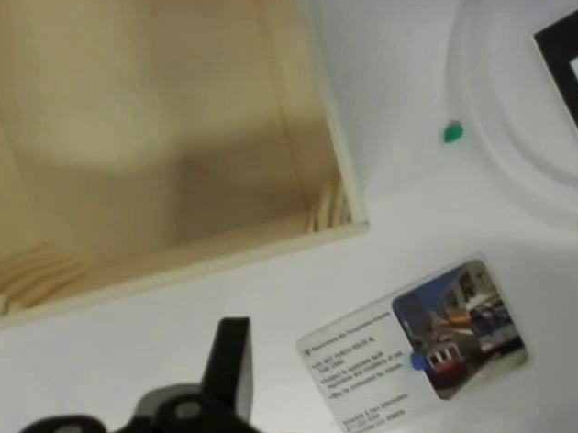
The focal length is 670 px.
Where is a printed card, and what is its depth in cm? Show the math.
Position in the image: (360, 384)
Opposite edges: (321, 396), (505, 304)
Size in the image = sqrt((505 - 321)**2 + (396 - 304)**2) = 206 px
Actual size ~ 8.5 cm
Depth = focal length * actual size / size in the image = 670 * 8.5 / 206 = 27.6 cm
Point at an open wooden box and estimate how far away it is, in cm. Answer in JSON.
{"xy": [176, 266], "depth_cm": 21.1}
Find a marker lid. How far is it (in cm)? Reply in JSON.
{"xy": [507, 90], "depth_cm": 25.5}
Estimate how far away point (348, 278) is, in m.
0.271
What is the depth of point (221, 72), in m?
0.253
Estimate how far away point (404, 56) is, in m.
0.253
